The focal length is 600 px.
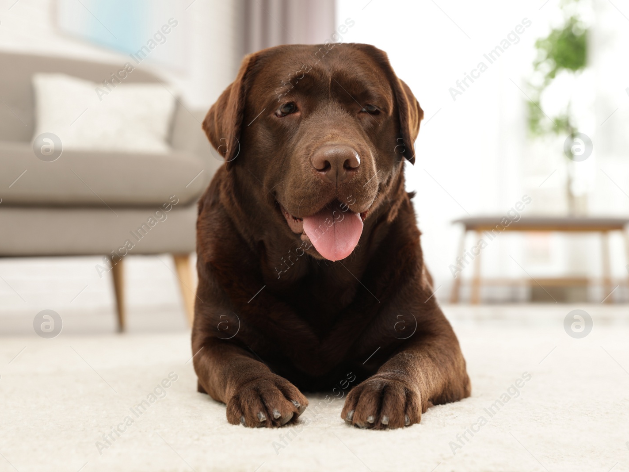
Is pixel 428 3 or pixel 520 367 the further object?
pixel 428 3

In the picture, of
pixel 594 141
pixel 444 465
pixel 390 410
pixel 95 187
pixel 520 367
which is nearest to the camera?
pixel 444 465

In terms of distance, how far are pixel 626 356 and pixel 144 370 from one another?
5.33ft

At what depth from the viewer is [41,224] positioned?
258 cm

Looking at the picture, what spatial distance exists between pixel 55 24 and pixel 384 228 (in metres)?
4.02

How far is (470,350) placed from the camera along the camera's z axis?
2.30 m

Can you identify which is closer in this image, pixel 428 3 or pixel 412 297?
pixel 412 297

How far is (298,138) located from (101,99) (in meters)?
2.37

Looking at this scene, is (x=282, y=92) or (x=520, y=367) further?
(x=520, y=367)

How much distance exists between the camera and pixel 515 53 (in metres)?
5.68

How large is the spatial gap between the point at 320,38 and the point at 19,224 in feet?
14.2

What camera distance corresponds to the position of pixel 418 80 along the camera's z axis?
5662 mm

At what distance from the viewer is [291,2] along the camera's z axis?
631cm

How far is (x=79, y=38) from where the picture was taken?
4.72 m

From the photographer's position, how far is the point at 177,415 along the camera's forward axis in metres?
1.22

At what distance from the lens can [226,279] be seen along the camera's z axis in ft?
4.83

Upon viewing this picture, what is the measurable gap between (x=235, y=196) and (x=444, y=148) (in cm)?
448

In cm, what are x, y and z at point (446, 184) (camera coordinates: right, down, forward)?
(126, -49, 572)

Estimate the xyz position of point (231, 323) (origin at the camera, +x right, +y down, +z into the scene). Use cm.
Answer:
(-20, 21, 145)

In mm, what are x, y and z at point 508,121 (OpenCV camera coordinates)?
(1861, -1096, 5734)

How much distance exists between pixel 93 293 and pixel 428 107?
134 inches

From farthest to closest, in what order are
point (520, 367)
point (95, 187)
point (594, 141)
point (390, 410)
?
point (594, 141)
point (95, 187)
point (520, 367)
point (390, 410)

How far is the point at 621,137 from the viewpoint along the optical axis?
543 cm
